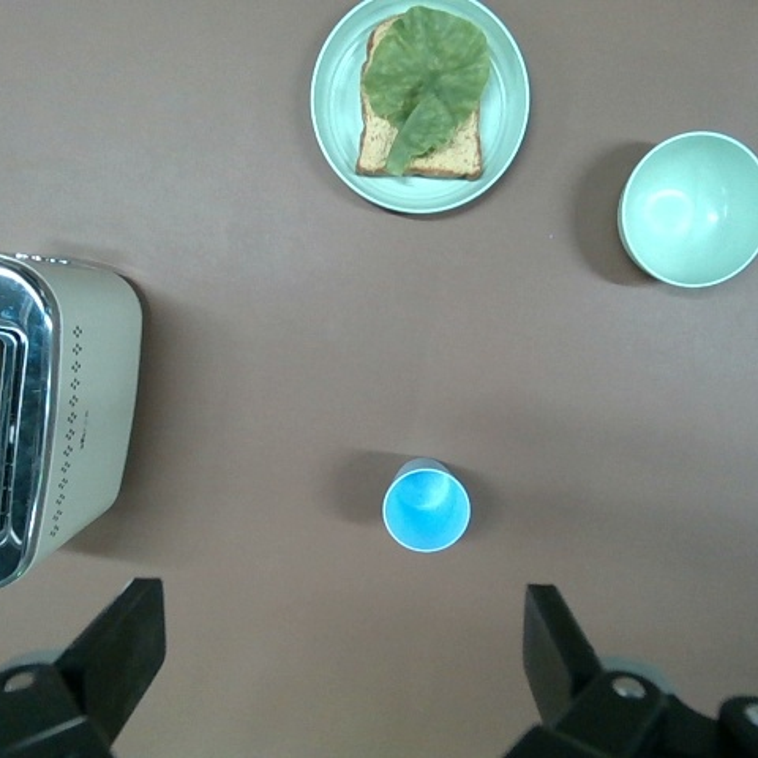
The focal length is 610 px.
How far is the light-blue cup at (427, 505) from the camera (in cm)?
60.3
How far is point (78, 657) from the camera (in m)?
0.116
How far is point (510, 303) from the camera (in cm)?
60.2
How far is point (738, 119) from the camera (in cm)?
58.1
